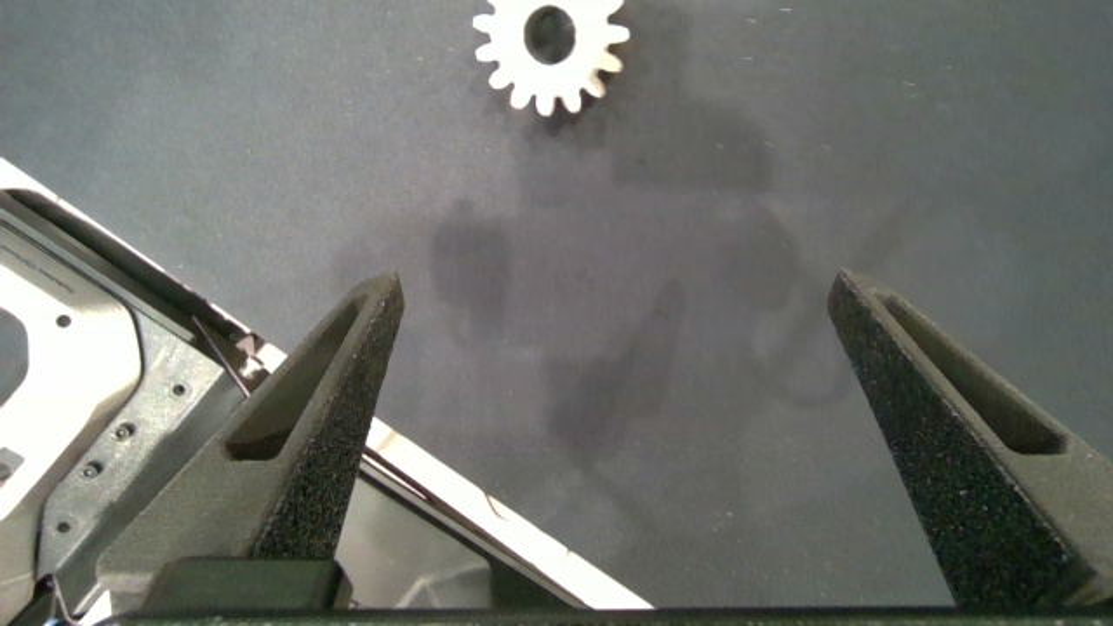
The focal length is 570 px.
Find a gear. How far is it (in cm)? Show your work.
Position in the image: (546, 80)
Endpoints: (477, 58), (618, 58)
Size in the image = 618 - 477 = 141 px
Actual size ≈ 3.9 cm
Depth = focal length × actual size / size in the image = 570 × 3.9 / 141 = 15.8 cm
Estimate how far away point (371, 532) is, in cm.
33.5
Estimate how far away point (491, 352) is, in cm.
22.8
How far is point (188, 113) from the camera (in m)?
0.194
